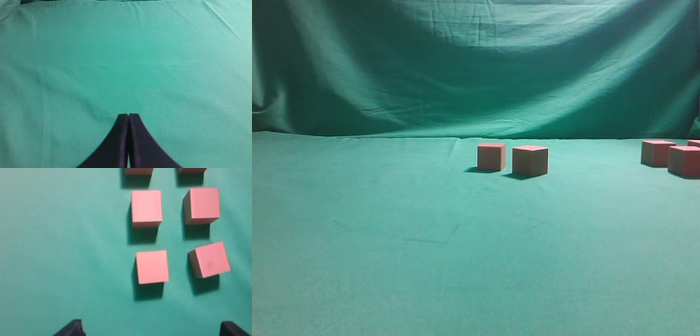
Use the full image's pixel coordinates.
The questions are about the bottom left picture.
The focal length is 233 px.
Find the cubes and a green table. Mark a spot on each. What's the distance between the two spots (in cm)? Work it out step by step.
Cubes: pixel (152, 266), depth ≈ 22.9 cm
Green table: pixel (62, 256), depth ≈ 24.8 cm
Difference in the image plane ≈ 9.6 cm
Depth difference = 24.8 - 22.9 = 1.9 cm
Distance = √(difference in the image plane² + depth difference²) = √(9.6² + 1.9²) = 9.8 cm
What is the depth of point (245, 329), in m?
0.26
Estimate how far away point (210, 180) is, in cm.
26.7
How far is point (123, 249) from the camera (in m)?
0.25
